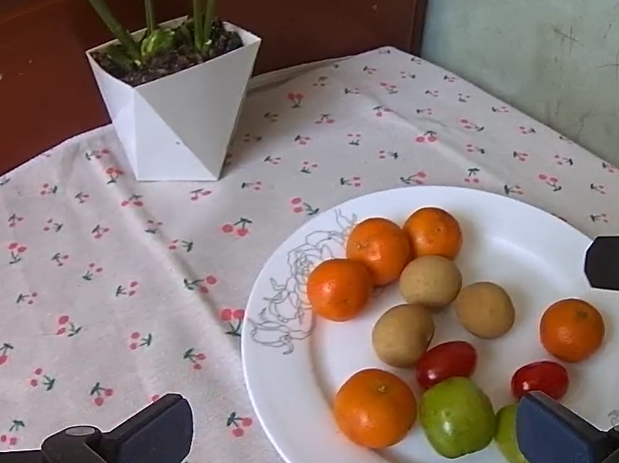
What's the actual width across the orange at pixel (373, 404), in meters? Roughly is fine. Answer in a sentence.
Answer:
The true width of the orange at pixel (373, 404) is 0.03 m.
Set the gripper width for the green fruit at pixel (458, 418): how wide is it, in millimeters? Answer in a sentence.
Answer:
A grasp on the green fruit at pixel (458, 418) requires a jaw opening of about 28 mm.
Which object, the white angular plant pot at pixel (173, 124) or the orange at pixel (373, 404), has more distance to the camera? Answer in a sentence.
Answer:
As for the white angular plant pot at pixel (173, 124) and the orange at pixel (373, 404), the farther away is the white angular plant pot.
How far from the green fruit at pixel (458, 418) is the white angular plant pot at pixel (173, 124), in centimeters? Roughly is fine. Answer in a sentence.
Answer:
The green fruit at pixel (458, 418) lies at a distance from the white angular plant pot at pixel (173, 124) of about 22 cm.
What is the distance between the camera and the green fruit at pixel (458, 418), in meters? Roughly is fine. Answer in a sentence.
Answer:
Relative to the camera, the green fruit at pixel (458, 418) sits at a depth of 0.20 m.
